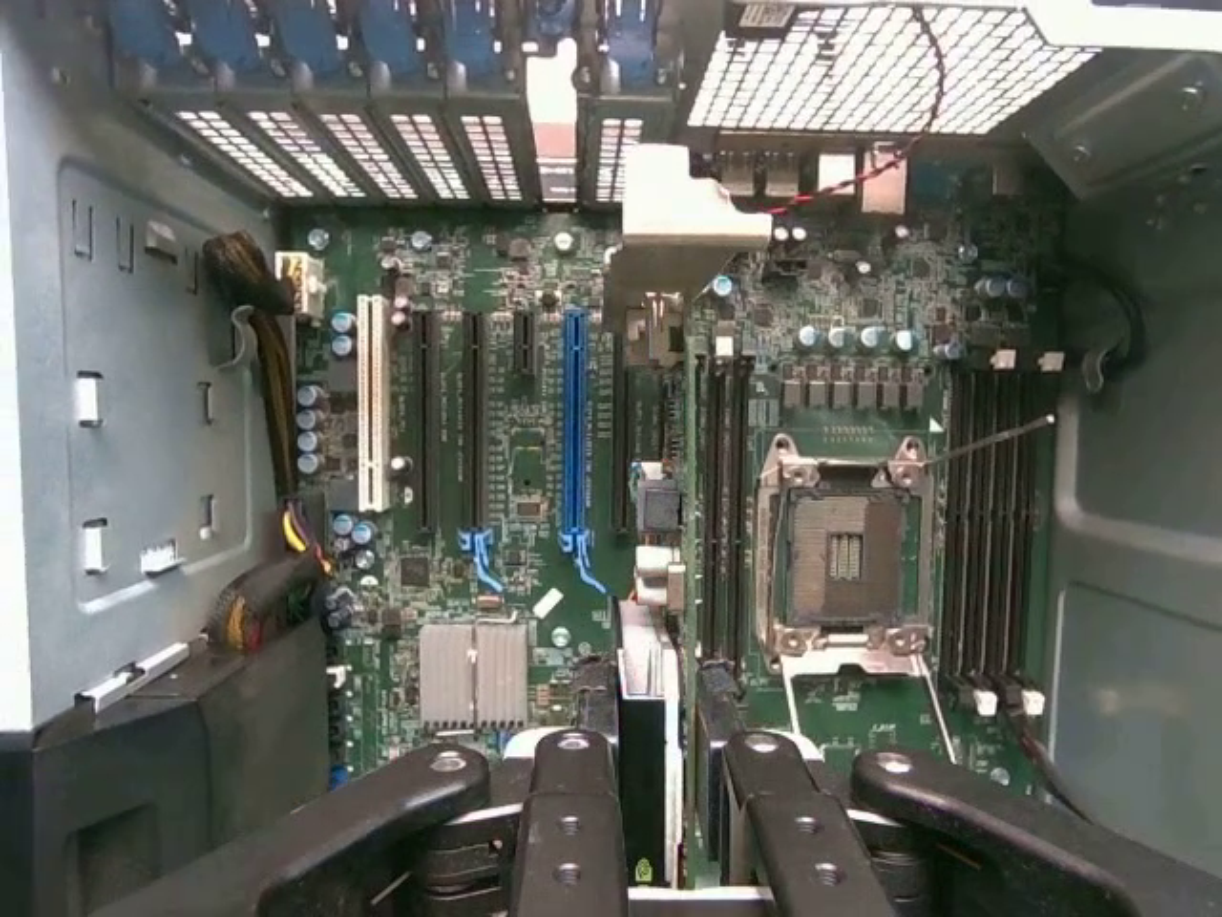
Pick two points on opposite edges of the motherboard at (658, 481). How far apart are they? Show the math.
True span ≈ 31.8 cm
Edges: (302, 481), (1047, 481)
Span in pixels = 1047 − 302 = 745 px
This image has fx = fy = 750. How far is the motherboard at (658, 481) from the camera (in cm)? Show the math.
Distance = focal length × true span ÷ span in pixels = 750 × 31.8 ÷ 745 = 32.0 cm
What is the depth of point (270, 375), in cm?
29.2
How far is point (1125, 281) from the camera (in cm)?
28.6
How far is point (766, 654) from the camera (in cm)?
32.2
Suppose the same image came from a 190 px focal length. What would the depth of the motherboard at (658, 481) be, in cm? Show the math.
Distance = focal length × true span ÷ span in pixels = 190 × 31.8 ÷ 745 = 8.1 cm
